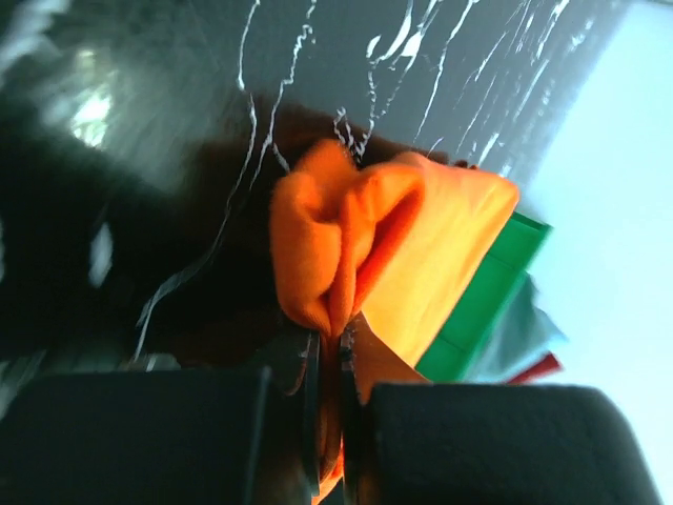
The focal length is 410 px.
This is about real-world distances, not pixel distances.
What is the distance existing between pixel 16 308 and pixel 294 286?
0.056 metres

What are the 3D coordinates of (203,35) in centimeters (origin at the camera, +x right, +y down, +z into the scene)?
(-2.2, -3.7, 6.7)

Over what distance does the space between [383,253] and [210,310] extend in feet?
0.171

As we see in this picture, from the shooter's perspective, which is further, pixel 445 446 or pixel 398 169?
pixel 398 169

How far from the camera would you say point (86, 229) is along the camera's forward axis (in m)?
0.068

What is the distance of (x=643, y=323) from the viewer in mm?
624

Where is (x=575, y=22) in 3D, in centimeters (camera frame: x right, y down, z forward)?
(18.4, -18.1, 31.3)

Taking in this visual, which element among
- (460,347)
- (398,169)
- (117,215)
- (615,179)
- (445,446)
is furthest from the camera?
(615,179)

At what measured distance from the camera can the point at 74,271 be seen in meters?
0.070

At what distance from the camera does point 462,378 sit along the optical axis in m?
0.524

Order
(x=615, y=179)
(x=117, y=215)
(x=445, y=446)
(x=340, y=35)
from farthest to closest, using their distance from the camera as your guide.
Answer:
(x=615, y=179) > (x=340, y=35) > (x=117, y=215) > (x=445, y=446)

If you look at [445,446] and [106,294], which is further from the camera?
[106,294]

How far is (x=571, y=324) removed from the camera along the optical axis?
668 mm

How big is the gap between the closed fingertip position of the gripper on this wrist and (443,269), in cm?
8.5

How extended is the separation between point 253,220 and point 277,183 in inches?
0.44

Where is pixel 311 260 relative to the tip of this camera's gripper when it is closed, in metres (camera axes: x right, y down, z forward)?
(-0.005, -0.018, -0.049)

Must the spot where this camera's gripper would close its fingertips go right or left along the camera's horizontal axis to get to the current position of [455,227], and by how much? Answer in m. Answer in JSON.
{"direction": "right", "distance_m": 0.059}

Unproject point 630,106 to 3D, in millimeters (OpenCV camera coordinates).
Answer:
(438, -224, 607)

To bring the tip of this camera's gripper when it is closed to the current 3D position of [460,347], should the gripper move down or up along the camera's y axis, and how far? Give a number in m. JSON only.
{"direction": "down", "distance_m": 0.097}

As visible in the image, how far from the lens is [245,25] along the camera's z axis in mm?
73

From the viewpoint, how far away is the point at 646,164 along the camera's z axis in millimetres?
605

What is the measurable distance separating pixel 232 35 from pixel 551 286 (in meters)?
0.717

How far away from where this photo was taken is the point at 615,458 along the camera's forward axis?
0.031m

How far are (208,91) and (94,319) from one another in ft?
0.159

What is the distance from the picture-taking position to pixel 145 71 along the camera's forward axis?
63mm

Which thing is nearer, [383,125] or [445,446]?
[445,446]

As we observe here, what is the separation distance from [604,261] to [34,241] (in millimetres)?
742
